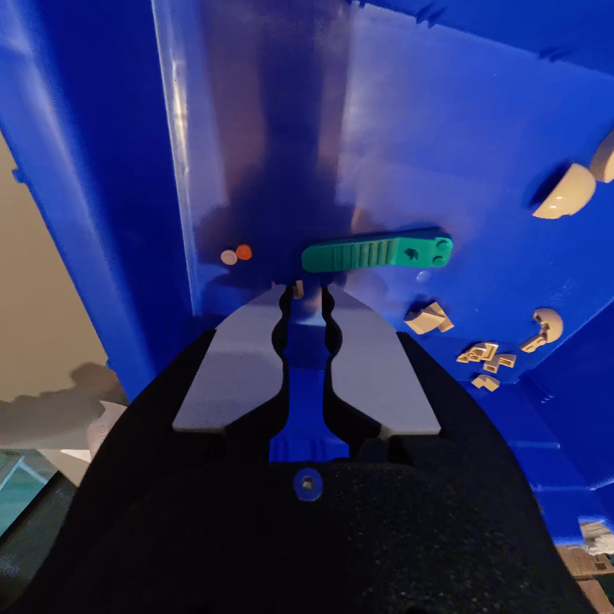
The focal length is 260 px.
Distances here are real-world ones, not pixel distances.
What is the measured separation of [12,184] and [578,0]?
0.641 ft

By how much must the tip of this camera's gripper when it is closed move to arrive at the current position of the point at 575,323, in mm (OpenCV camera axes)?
(186, 21, 35)

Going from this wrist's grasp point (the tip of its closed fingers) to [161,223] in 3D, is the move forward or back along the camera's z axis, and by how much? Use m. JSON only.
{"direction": "back", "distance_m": 0.040}

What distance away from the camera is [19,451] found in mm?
2395

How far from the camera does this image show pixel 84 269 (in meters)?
0.08

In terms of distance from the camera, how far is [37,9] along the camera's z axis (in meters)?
0.05

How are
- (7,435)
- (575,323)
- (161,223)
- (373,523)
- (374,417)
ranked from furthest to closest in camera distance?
(7,435)
(575,323)
(161,223)
(374,417)
(373,523)

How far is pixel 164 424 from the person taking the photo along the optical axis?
63 millimetres

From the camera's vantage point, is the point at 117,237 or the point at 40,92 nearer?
the point at 40,92

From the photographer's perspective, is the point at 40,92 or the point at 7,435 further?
the point at 7,435

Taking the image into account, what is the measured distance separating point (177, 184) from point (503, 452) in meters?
0.14

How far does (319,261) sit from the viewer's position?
0.13 meters

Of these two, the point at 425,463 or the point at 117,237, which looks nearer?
the point at 425,463

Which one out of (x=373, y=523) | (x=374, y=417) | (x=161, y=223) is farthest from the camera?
(x=161, y=223)

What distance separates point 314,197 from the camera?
0.12 metres

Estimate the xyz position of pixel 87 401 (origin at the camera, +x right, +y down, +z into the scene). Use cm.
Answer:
(-17.9, 7.7, 21.0)

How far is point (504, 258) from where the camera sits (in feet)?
0.47

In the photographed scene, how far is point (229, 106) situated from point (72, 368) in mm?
204

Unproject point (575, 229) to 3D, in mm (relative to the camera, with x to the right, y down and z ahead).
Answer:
(138, -40, 133)

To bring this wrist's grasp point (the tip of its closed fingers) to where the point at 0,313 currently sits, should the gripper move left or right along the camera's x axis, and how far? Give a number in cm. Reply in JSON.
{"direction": "left", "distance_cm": 17.8}

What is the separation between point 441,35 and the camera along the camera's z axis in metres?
0.09

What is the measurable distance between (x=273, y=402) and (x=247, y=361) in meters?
0.02

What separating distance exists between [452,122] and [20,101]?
0.13 meters

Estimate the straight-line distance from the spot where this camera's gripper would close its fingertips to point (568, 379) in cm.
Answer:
20.3

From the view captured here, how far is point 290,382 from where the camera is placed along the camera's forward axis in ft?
0.61

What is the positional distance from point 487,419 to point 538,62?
12.3cm

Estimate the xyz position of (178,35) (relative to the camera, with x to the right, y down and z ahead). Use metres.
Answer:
(-0.041, -0.087, 0.083)
